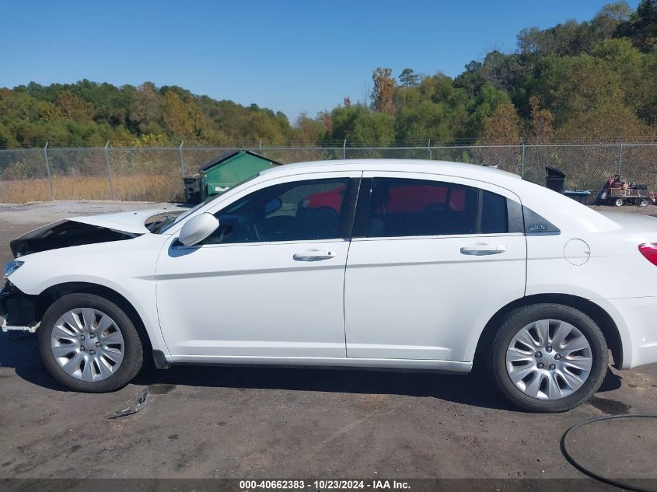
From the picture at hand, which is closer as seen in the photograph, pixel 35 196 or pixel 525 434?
pixel 525 434

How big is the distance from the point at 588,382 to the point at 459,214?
1.43 metres

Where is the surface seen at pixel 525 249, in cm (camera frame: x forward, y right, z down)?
(396, 131, 3)

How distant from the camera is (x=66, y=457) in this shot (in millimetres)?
3617

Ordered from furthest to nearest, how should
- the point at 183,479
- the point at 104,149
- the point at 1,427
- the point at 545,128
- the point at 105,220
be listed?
the point at 545,128 > the point at 104,149 > the point at 105,220 > the point at 1,427 > the point at 183,479

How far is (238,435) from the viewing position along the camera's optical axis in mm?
3844

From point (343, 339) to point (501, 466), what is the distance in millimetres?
1295

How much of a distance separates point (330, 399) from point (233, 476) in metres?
1.16

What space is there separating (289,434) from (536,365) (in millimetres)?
1720

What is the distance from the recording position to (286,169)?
4.46 meters

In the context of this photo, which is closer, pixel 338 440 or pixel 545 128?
pixel 338 440

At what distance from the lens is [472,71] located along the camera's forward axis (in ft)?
146

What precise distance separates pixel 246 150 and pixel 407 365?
1244cm

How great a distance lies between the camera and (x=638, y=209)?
15.4 metres

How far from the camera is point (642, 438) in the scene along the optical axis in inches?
147

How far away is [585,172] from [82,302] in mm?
16778

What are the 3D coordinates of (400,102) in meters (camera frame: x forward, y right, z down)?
(42.88, 5.14, -10.33)

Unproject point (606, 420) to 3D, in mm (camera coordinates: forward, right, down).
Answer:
(3980, 1856, 1167)

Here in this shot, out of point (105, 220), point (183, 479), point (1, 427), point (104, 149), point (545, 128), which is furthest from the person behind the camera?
point (545, 128)

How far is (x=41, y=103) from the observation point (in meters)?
46.1

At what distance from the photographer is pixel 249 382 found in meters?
4.73

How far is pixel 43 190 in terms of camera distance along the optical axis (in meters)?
20.5

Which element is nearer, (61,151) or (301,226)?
(301,226)
